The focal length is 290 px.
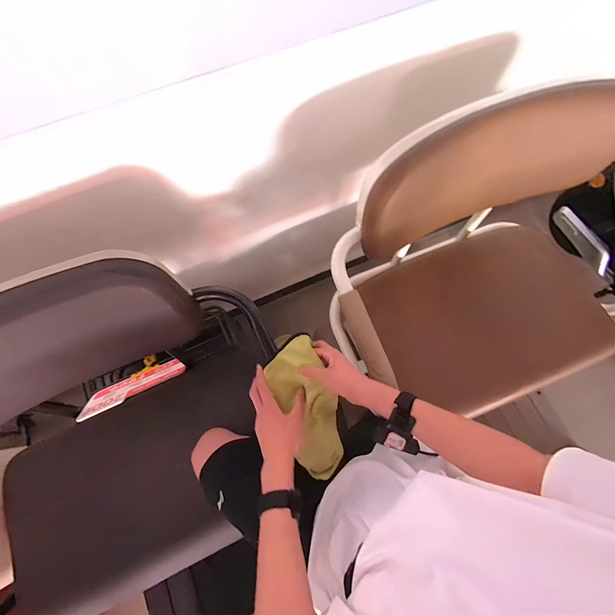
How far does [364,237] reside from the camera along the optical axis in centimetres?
65.8

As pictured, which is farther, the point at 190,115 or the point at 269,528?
the point at 190,115

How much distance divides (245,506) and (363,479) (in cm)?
29.9

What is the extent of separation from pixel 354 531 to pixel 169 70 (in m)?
1.65

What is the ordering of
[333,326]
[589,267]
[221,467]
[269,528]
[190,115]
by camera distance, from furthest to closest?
[589,267], [190,115], [333,326], [221,467], [269,528]

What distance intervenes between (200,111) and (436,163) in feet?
3.77

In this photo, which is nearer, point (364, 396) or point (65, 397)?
point (364, 396)

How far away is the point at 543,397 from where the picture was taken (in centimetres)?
117.5

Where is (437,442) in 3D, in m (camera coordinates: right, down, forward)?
(0.195, 0.202, 0.433)

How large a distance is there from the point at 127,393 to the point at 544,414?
1.53 meters

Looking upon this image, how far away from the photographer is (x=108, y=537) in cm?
93.9

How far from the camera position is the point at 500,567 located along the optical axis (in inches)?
9.83

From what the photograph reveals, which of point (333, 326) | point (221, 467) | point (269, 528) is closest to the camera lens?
point (269, 528)

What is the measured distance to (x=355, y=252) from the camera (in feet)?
2.34

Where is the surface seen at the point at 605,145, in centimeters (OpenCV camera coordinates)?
(69.5, -37.9, 67.3)

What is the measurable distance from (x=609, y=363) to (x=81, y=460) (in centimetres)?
212.8

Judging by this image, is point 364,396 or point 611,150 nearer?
point 364,396

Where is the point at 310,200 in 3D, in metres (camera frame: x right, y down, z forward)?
(0.012, -0.376, 1.011)

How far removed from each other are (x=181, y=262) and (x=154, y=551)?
100.9cm

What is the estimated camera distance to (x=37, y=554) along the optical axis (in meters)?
0.80

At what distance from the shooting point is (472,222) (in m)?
0.96

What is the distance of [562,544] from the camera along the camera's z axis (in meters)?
0.23

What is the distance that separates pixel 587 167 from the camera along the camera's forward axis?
0.72 metres
